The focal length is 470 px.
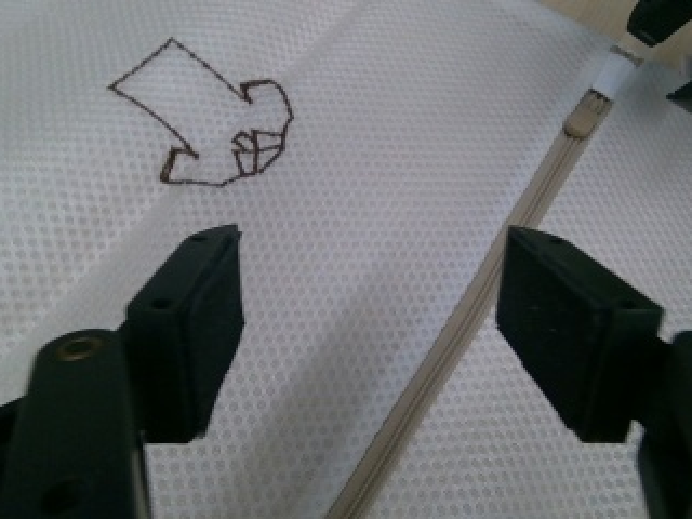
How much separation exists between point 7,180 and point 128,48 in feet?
0.24

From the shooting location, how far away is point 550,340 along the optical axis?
3.47 inches

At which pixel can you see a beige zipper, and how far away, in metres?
(533, 195), 0.193 metres

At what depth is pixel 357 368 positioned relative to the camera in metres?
0.16

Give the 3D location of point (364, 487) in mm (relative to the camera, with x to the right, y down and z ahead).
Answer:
(6, 73, 149)

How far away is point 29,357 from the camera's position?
0.15 metres

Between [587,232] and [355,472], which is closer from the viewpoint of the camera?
[355,472]

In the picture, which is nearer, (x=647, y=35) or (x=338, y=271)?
(x=338, y=271)

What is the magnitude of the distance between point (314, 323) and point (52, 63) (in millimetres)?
153

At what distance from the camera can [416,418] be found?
0.16m

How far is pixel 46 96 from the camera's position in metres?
0.19

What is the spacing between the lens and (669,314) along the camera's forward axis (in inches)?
7.20

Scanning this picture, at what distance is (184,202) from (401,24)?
0.13 m

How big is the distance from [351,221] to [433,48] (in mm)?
97

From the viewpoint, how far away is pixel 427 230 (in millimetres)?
182

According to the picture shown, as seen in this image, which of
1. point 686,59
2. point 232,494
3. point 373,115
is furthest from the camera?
point 686,59

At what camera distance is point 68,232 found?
16.8 centimetres

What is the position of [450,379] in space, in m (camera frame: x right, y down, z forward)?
(0.036, 0.042, 0.164)
